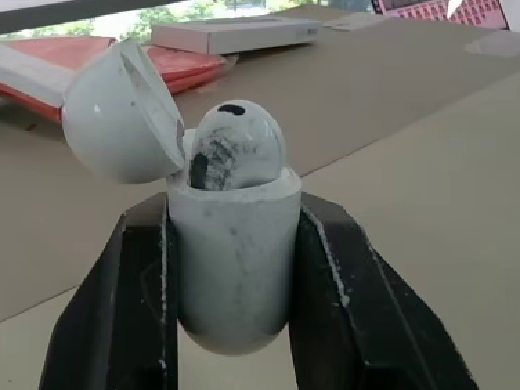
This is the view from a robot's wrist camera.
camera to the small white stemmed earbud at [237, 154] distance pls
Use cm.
8 centimetres.
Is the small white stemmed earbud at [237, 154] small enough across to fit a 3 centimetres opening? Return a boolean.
True
